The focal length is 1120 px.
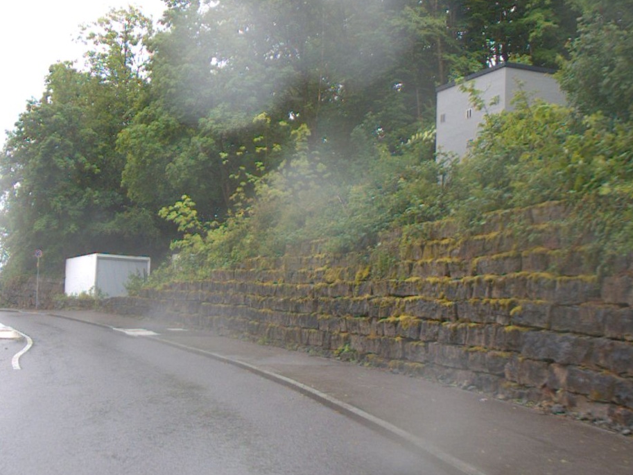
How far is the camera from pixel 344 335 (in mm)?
24462

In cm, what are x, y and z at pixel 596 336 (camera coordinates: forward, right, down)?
(1387, 336, 115)

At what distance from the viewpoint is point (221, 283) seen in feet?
119

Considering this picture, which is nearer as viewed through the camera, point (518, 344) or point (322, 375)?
point (518, 344)

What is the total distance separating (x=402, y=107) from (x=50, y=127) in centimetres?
2175

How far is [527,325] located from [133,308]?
104 feet

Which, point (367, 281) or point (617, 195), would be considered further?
point (367, 281)

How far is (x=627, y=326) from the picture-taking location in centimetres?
1293

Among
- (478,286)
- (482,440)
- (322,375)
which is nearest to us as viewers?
(482,440)

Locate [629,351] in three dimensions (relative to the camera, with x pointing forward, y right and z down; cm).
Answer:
(1272, 344, 121)

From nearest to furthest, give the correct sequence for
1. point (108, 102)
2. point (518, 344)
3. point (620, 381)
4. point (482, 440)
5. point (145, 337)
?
point (482, 440) → point (620, 381) → point (518, 344) → point (145, 337) → point (108, 102)

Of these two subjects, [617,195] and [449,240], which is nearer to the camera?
[617,195]

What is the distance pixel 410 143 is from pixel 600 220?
3085 cm

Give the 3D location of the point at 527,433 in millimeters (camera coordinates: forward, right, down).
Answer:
(11918, 2201, 1964)

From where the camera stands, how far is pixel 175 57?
53098 mm

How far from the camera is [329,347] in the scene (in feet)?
83.5

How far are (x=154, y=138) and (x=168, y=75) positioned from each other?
286 centimetres

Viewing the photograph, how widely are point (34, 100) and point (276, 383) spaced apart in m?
49.2

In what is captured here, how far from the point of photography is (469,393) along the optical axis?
54.3 feet

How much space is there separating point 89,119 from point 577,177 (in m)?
52.8

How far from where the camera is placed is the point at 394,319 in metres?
21.5

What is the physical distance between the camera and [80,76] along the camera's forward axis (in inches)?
2580

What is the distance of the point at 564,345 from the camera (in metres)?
14.4
